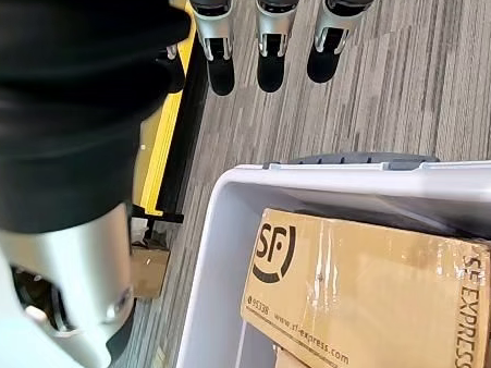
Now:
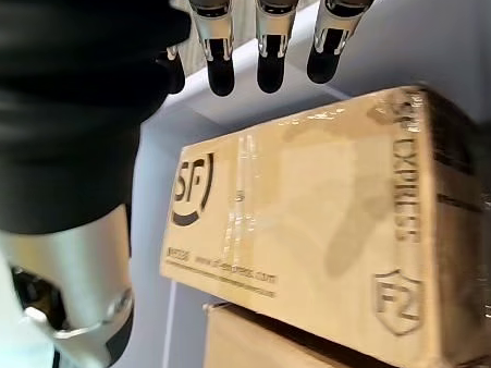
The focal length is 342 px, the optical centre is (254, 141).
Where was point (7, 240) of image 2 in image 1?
on the gripper
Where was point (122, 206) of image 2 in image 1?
on the gripper
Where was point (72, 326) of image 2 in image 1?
on the gripper
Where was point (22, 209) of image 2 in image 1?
on the gripper
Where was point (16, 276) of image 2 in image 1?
on the gripper
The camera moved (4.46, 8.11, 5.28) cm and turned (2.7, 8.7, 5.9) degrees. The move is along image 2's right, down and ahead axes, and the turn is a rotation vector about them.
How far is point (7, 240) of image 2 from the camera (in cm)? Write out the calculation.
Match in image 1: it moves with the camera, so can't triangulate
Depth by eye ≈ 6.1 cm
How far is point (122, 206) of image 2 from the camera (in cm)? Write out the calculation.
Match in image 1: it moves with the camera, so can't triangulate
Depth by eye ≈ 6.8 cm
